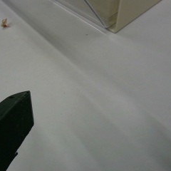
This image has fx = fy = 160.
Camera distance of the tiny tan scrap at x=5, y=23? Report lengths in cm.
22.9
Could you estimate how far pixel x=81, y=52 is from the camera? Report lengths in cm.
17.5
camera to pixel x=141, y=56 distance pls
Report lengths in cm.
15.9
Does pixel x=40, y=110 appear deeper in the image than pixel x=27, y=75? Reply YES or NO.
NO
